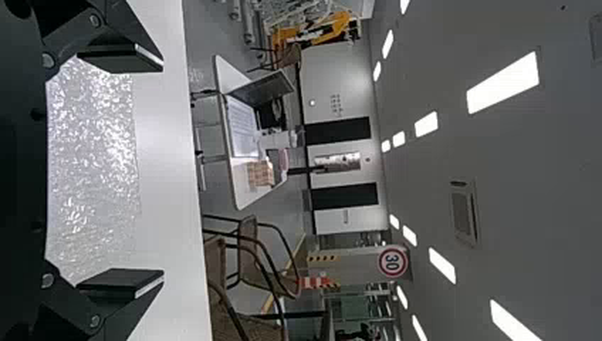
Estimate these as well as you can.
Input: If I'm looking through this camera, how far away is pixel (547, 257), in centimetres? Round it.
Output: 251 centimetres
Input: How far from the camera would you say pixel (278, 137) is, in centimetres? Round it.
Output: 163 centimetres
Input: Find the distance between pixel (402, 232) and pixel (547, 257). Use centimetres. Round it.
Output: 566 centimetres
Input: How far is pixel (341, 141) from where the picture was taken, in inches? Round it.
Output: 376 inches
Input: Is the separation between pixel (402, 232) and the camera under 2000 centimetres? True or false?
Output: true
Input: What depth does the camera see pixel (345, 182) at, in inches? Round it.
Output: 383 inches
